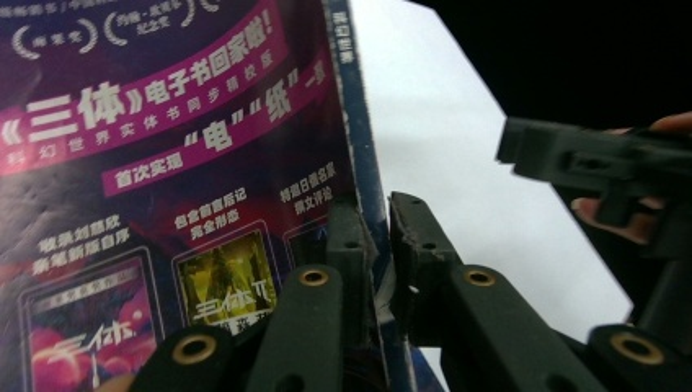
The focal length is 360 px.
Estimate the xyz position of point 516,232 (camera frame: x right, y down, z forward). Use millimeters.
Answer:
(183, 39, 377)

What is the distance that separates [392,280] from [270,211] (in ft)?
0.349

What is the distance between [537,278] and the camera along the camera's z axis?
35.6cm

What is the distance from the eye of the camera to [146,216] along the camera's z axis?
18.5 cm

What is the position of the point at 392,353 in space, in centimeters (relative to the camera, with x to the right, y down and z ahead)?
(1.2, 4.1, 9.3)

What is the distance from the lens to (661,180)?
145mm

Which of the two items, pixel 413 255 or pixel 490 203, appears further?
pixel 490 203

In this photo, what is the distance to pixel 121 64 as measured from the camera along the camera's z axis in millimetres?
199

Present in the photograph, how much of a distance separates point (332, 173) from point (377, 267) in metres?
0.075

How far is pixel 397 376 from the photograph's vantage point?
9.2 cm

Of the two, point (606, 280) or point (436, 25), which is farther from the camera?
point (436, 25)

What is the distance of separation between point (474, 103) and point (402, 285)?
17.82 inches

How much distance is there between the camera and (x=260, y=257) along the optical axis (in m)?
0.184

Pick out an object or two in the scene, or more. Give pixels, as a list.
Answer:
- purple cover (162, 154)

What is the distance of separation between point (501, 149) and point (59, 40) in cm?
25.3

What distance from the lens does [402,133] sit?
351mm

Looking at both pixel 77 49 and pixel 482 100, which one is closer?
pixel 77 49

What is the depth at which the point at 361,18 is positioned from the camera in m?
0.422
